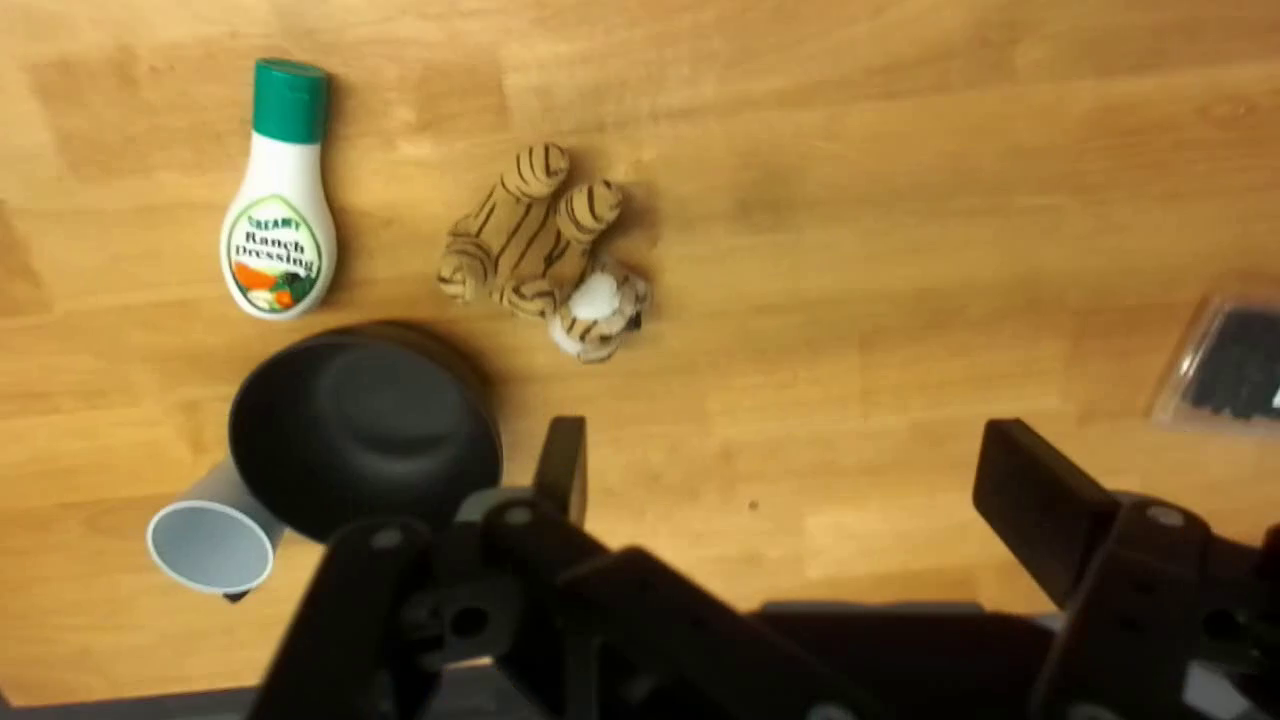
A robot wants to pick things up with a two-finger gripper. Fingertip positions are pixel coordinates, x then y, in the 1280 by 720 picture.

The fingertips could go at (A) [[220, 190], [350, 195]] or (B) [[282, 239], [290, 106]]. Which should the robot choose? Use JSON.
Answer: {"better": "A", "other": "too_narrow"}

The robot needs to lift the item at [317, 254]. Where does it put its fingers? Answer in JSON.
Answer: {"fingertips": [[226, 180], [349, 197]]}

